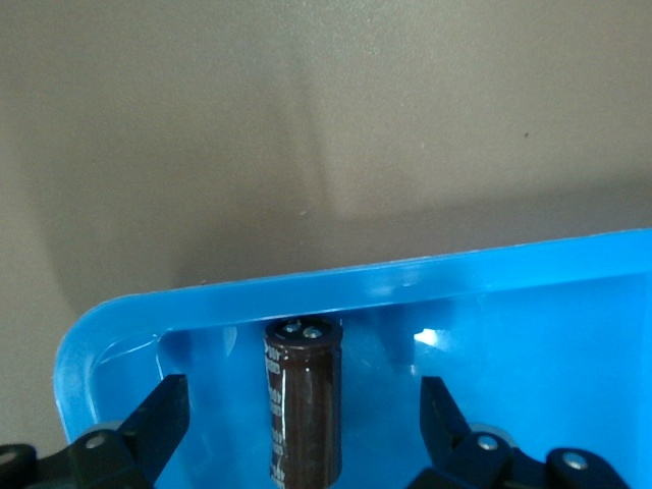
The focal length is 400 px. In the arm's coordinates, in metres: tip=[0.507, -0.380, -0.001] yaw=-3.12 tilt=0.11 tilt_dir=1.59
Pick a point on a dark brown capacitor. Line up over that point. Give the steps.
Dark brown capacitor: at (302, 346)
Going straight down, the gripper lands at: (304, 398)
Error right in the picture ≈ 0.002 m
Error up in the picture ≈ 0.034 m
Picture right, in the arm's axes = (cos(yaw), sin(yaw)) = (cos(-3.12), sin(-3.12)) = (-1.000, -0.022)
Picture up, in the arm's axes = (-sin(yaw), cos(yaw)) = (0.022, -1.000)
Move = error right × picture right + error up × picture up = 0.002 × (-1.000, -0.022) + 0.034 × (0.022, -1.000) = (-0.001, -0.034) m
Target = tip + move = (0.507, -0.380) + (-0.001, -0.034) = (0.506, -0.414) m
Distance to move = √((-0.001)² + (-0.034)²) = 0.034 m
Lined up before the move (within 0.02 m)? 0.034 ≥ 0.02, so no
